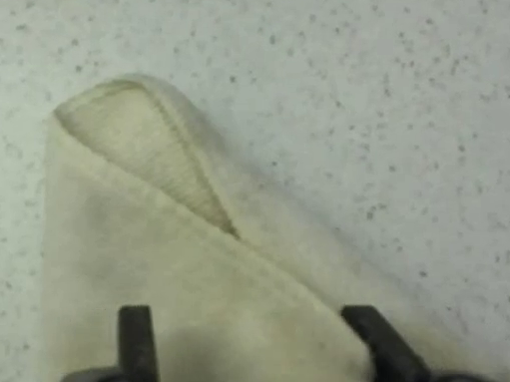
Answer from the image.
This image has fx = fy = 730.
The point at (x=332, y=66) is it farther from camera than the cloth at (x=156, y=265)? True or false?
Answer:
true
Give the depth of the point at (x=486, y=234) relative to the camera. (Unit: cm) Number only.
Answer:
22.1
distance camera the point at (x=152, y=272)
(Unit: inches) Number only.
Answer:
7.0
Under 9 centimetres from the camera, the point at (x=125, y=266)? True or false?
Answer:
false
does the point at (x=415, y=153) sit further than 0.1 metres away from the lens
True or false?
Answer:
true
